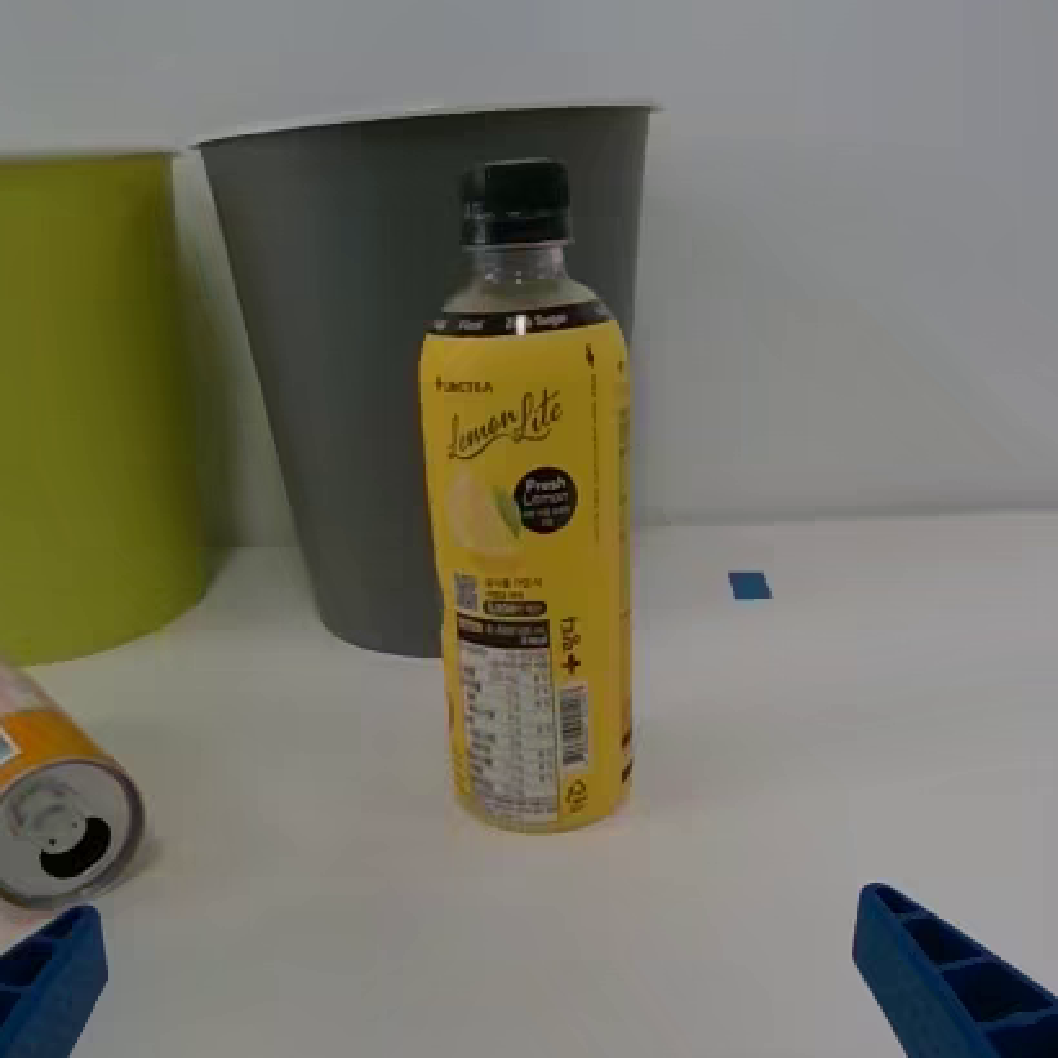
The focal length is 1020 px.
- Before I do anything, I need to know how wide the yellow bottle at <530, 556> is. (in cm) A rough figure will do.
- about 6 cm
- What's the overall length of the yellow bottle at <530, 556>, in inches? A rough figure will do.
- about 8 in
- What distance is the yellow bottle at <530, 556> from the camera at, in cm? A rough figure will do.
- about 30 cm
